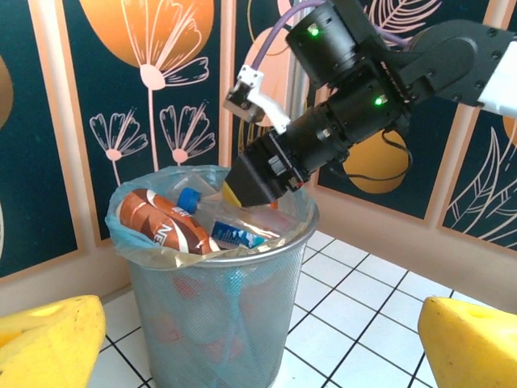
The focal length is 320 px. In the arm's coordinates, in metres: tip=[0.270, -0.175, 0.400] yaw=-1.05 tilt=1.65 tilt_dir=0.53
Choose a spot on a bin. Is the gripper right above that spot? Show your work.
Bin: pixel (218, 323)
Where the gripper would land: below the image
Gap right in the image ≈ -0.035 m
Gap up in the image ≈ 0.198 m
Image right, in the arm's axes = (cos(yaw), sin(yaw)) = (cos(-1.05), sin(-1.05)) = (0.498, -0.867)
Image up, in the arm's axes = (-sin(yaw), cos(yaw)) = (0.867, 0.498)
Move = gap right × image right + gap up × image up = -0.035 × (0.498, -0.867) + 0.198 × (0.867, 0.498) = (0.154, 0.129) m
New position = tip + move = (0.270, -0.175) + (0.154, 0.129) = (0.424, -0.046) m
Distance to move = √(0.154² + 0.129²) = 0.201 m
Lined up (within 0.02 m)? 0.201 ≥ 0.02, so no
